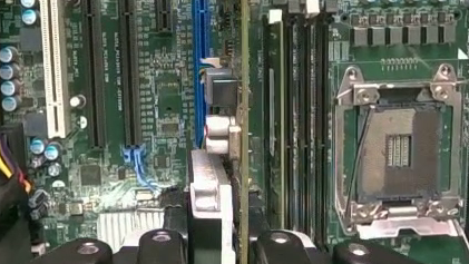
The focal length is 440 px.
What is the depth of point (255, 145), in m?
0.255
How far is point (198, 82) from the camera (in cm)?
24.7
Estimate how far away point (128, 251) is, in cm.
11.0
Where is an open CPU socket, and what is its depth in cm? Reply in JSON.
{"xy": [398, 150], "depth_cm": 25.9}
